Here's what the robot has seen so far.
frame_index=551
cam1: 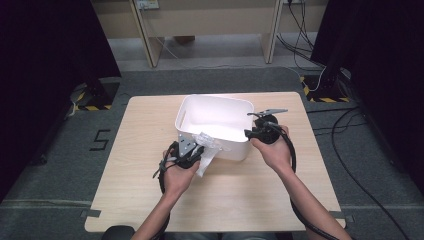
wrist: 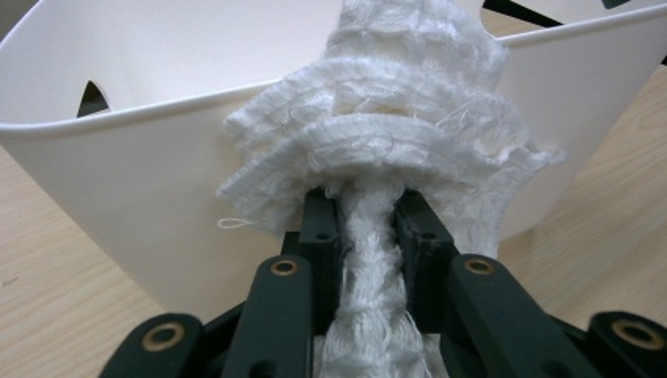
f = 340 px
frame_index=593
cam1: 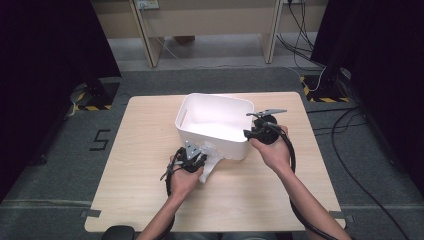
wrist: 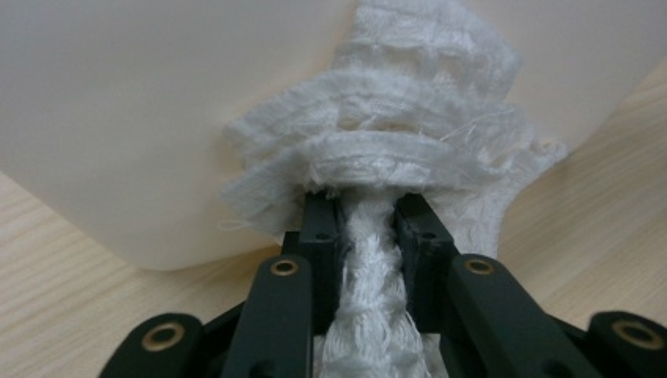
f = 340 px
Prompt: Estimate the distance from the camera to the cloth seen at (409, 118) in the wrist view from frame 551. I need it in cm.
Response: 8.9 cm

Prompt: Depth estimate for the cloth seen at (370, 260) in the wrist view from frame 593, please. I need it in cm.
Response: 8.3 cm

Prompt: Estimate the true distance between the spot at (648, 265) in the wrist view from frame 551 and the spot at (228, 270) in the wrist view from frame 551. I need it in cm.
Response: 24.7 cm

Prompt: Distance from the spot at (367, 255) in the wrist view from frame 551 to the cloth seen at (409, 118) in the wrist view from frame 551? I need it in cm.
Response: 3.7 cm

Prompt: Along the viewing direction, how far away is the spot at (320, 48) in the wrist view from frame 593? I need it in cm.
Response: 8.7 cm

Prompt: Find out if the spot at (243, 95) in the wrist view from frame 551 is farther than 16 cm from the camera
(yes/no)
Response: No

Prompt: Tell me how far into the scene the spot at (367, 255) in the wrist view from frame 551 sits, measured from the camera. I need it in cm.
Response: 8.5 cm

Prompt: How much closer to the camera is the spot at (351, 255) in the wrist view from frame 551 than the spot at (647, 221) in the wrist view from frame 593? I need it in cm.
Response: 7.7 cm

